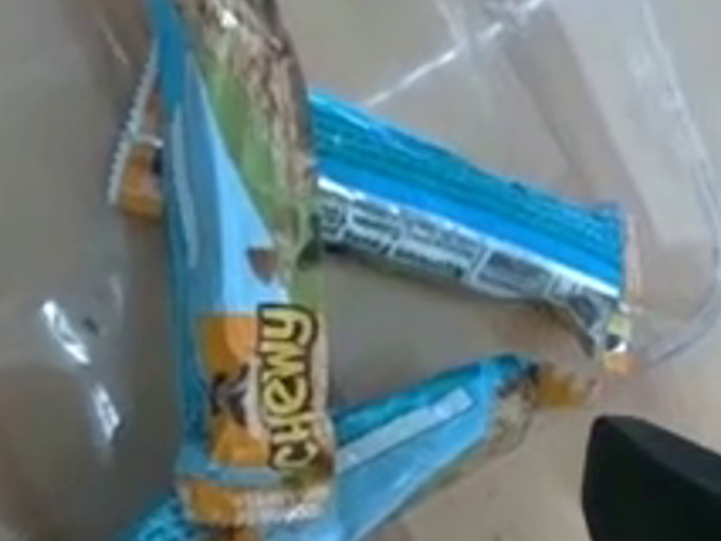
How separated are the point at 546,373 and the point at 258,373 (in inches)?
2.60

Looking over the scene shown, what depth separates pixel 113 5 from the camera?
9.50 inches

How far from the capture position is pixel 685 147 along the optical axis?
0.313 m

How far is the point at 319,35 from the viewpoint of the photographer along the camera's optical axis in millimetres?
265

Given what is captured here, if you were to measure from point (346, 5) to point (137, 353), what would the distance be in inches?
3.88

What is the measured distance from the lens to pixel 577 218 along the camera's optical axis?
0.262 metres

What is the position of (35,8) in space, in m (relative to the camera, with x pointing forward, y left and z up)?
(0.233, 0.071, 0.057)

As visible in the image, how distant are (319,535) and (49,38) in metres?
0.120

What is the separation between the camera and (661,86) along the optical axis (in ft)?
1.018

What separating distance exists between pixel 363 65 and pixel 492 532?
0.388 feet

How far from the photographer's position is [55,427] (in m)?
0.229

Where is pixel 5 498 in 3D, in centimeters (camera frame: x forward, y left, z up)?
(22.3, 7.5, -4.8)

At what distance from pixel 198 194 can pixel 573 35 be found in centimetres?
12.9

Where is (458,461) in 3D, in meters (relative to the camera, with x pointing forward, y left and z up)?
(0.238, -0.020, -0.041)

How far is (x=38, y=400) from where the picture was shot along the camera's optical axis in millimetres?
228

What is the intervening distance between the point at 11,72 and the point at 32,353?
2.38 inches

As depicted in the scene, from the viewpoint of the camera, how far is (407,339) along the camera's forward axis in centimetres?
26.8

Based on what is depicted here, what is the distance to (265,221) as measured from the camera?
21.7cm
